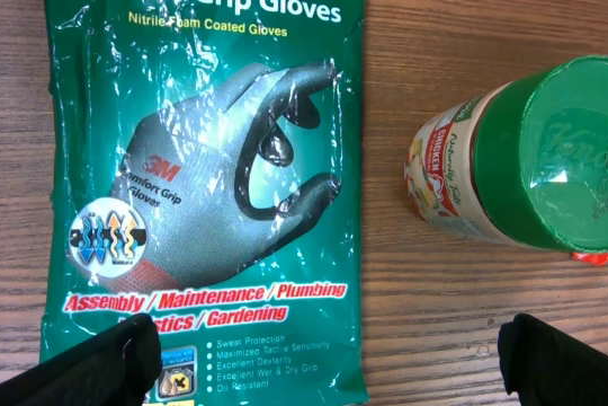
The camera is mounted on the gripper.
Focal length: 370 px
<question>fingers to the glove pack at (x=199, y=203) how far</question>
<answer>8.9 cm</answer>
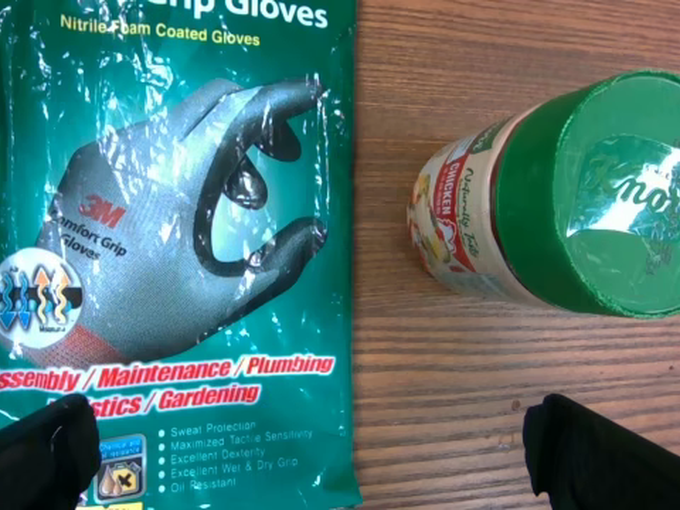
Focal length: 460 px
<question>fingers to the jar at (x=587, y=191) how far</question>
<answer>8.8 cm</answer>
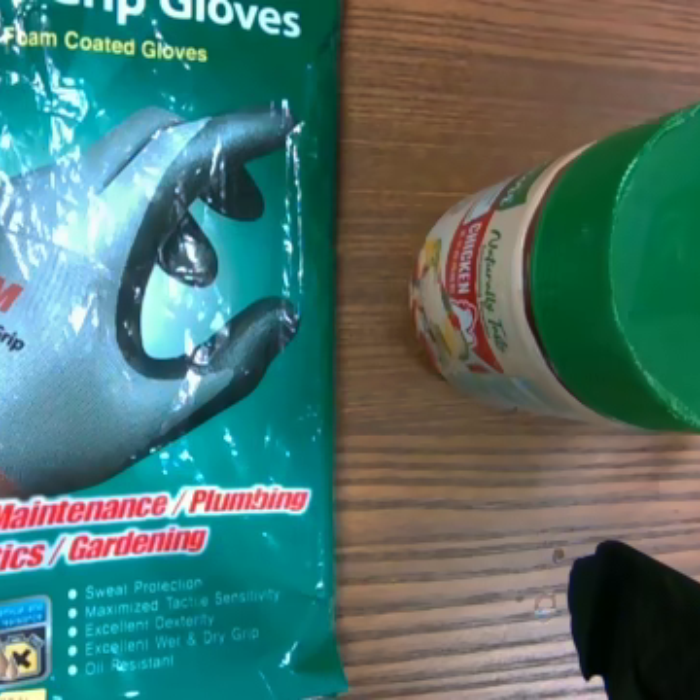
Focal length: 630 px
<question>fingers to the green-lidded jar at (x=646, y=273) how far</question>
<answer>8.5 cm</answer>
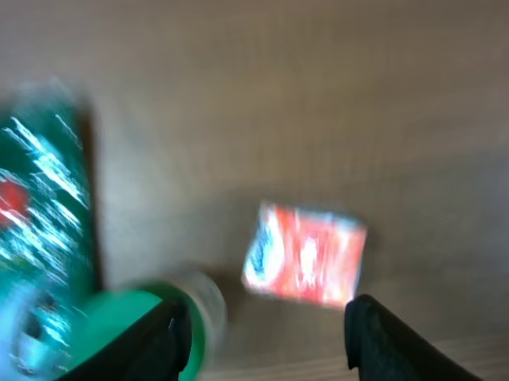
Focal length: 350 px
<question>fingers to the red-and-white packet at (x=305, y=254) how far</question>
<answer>14.0 cm</answer>
